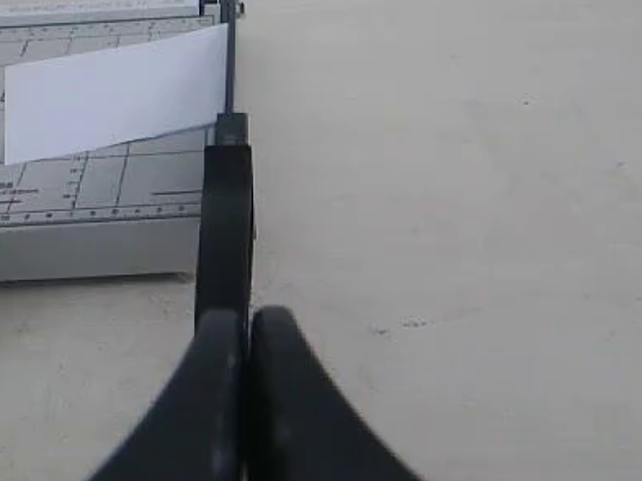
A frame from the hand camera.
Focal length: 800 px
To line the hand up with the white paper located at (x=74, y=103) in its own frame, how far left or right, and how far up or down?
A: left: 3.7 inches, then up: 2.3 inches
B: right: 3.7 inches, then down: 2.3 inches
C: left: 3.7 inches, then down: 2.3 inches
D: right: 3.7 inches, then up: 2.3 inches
C
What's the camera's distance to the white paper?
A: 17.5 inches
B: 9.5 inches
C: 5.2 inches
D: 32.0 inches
A
